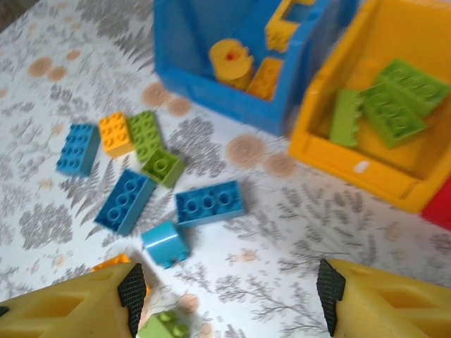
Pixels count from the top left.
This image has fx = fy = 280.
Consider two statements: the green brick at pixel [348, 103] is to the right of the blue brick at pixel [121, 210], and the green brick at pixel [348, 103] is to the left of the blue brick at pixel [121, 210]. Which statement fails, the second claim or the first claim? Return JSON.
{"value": "the second claim"}

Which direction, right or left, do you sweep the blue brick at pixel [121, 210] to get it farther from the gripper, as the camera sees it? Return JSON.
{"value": "left"}

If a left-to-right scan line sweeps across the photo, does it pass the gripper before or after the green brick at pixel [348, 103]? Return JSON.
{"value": "before"}

